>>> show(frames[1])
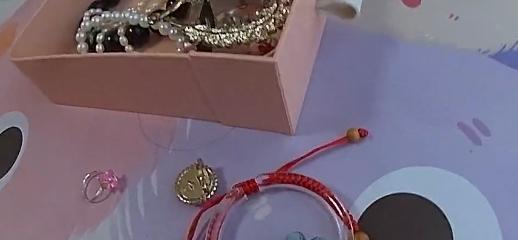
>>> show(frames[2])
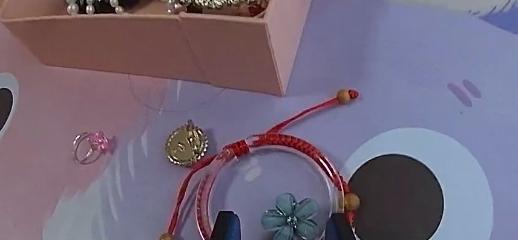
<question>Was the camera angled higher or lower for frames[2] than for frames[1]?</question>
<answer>lower</answer>
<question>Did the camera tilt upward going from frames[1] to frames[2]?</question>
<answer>no</answer>
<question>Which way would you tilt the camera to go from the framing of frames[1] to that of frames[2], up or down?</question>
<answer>down</answer>
